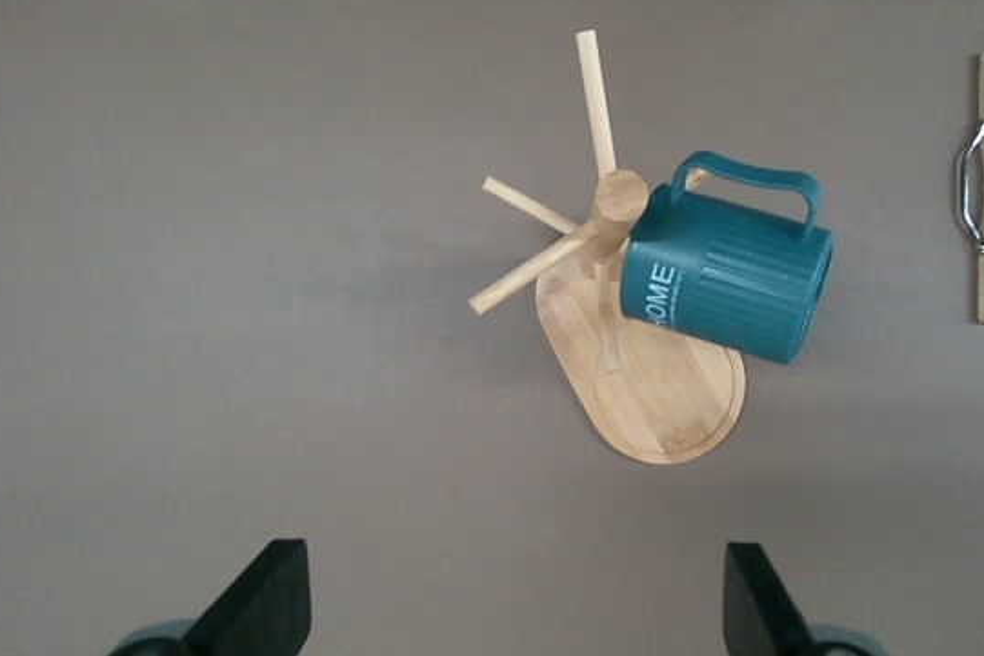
### how do i move the hand so it points straight at the cup at pixel (737,278), left/right and up/down
Use centimetres. No need to be exact. Reply in plain English.
10 centimetres right and 7 centimetres up, roughly.

### Along the line the hand is pointing, how far ahead of the fingertips does the cup at pixel (737,278) lie in centimetres? No need to be exact. Reply in plain English.
Approximately 20 centimetres.

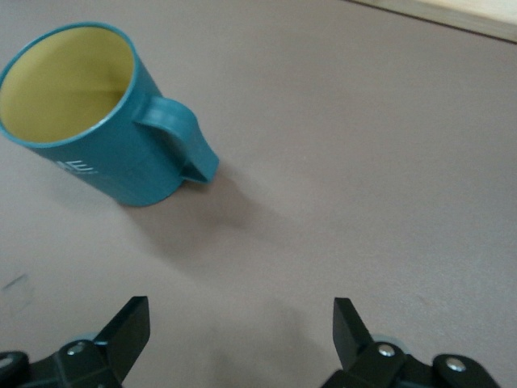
### how do i move the hand so it points straight at the cup at pixel (89,113), left/right and up/down
Use centimetres. No need to be exact. Reply in plain English.
11 centimetres left and 12 centimetres up, roughly.

### Along the line the hand is pointing, how far ahead of the fingertips does the cup at pixel (89,113) lie in centimetres? No need to be exact. Reply in plain English.
Approximately 7 centimetres.

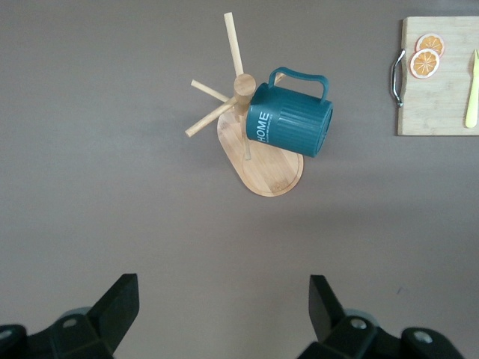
### how do i move the hand so it points straight at the cup at pixel (290,124), left/right and up/down
Use centimetres. No need to be exact. Reply in plain English.
7 centimetres right and 12 centimetres up, roughly.

### Along the line the hand is pointing, how far ahead of the fingertips does the cup at pixel (290,124) lie in centimetres? No need to be exact. Reply in plain English.
Approximately 21 centimetres.

